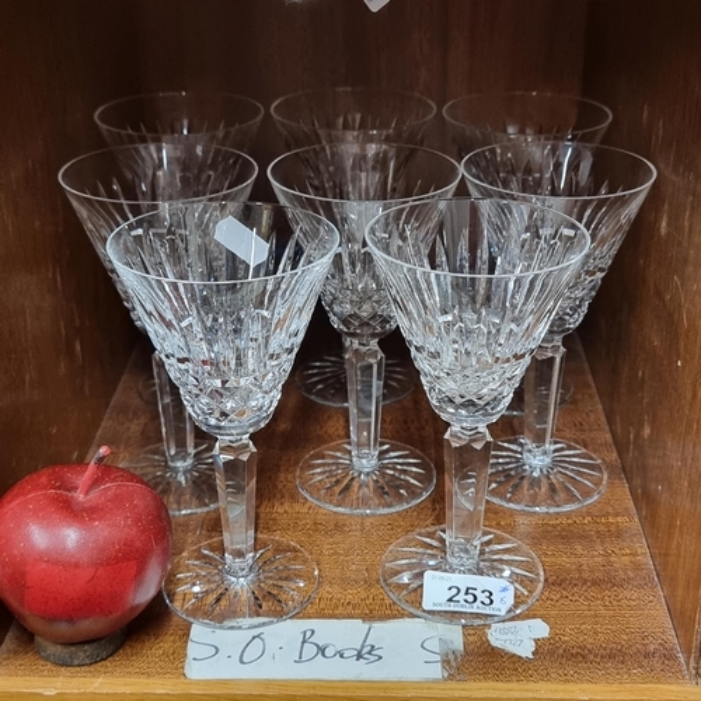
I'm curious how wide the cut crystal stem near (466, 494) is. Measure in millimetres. Approx. 17 mm
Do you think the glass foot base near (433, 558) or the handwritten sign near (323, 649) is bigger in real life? The handwritten sign
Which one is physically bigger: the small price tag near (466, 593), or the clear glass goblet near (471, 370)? The clear glass goblet
